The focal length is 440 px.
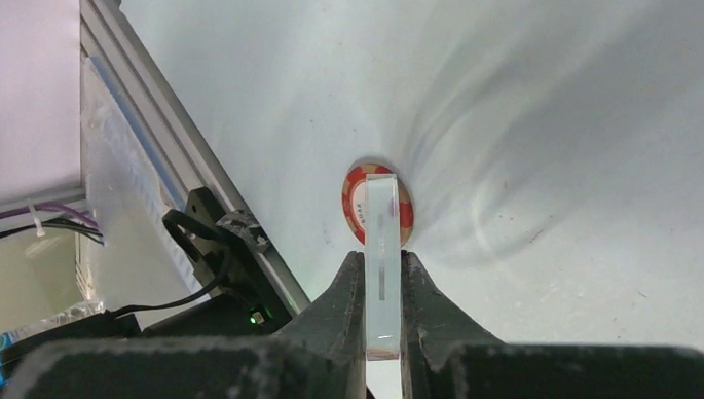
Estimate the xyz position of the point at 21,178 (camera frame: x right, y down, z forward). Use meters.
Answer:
(-0.359, -0.023, 0.509)

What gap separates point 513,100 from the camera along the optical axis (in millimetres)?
135

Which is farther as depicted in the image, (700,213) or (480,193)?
(480,193)

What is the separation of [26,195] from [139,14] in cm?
33.5

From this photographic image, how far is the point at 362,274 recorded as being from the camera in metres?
0.120

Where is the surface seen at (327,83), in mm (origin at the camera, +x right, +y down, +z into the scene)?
(-10, -50, 195)

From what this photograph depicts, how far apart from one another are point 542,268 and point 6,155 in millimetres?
536

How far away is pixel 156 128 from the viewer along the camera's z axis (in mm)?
346

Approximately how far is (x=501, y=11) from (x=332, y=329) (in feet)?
0.348

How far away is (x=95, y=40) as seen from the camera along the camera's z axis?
1.306ft

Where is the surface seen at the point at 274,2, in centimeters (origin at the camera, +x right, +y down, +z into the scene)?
(-3.5, -9.0, 20.7)

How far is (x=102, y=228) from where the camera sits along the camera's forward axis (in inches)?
21.30

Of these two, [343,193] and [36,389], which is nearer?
[36,389]

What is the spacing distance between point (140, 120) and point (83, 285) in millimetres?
489

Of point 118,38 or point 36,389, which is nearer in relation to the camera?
point 36,389

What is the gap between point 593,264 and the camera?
129 millimetres

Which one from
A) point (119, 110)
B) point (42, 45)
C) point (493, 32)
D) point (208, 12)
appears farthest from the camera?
point (42, 45)

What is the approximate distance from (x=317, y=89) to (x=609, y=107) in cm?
12.4

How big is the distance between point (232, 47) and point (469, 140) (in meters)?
0.151

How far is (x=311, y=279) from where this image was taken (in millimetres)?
246

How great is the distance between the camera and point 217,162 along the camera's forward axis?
11.87 inches

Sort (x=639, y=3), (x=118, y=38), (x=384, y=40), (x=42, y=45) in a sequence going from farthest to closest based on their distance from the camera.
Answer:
1. (x=42, y=45)
2. (x=118, y=38)
3. (x=384, y=40)
4. (x=639, y=3)

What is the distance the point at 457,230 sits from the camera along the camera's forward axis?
6.45 inches
